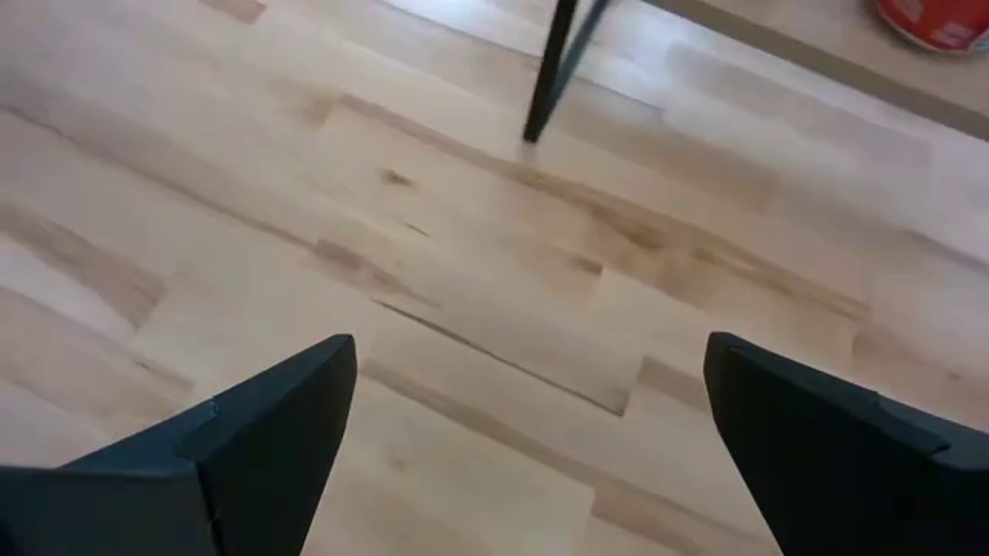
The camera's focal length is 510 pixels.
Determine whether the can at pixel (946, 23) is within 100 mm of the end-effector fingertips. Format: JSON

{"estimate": false}

